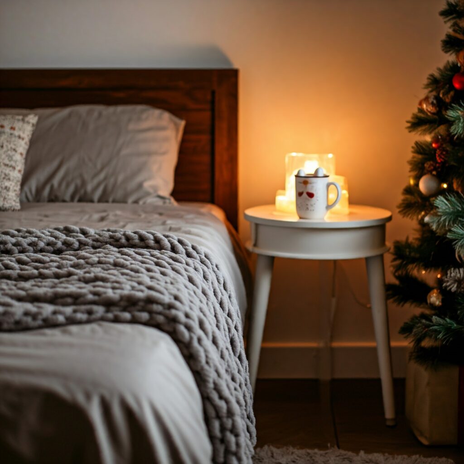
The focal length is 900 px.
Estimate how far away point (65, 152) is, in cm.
222.5
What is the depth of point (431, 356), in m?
2.04
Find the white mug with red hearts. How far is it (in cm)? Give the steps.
Position in the image: (314, 194)
Edges: (314, 171), (314, 218)
Size in the image = 218 - 171 = 47 px
Actual size: about 10.9 cm
Distance from the camera = focal length * actual size / size in the image = 900 * 10.9 / 47 = 208.7 cm
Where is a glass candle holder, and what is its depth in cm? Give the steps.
Position in the image: (306, 166)
Edges: (285, 177), (333, 154)
Size in the image = sqrt((333 - 285)^2 + (177 - 154)^2) = 53 px
Actual size: about 13.1 cm
Distance from the camera = focal length * actual size / size in the image = 900 * 13.1 / 53 = 222.5 cm
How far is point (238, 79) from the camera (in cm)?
237.3
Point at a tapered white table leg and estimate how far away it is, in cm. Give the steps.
Position in the image: (382, 332)
Edges: (374, 256), (390, 424)
Size in the image = sqrt((390 - 374)^2 + (424 - 256)^2) = 169 px
Actual size: about 40.5 cm
Distance from the camera = focal length * actual size / size in the image = 900 * 40.5 / 169 = 215.7 cm
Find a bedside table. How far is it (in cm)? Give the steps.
Position in the image: (322, 247)
Edges: (272, 205), (394, 422)
Size in the image = sqrt((394 - 272)^2 + (422 - 205)^2) = 249 px
Actual size: about 58.8 cm
Distance from the camera = focal length * actual size / size in the image = 900 * 58.8 / 249 = 212.5 cm
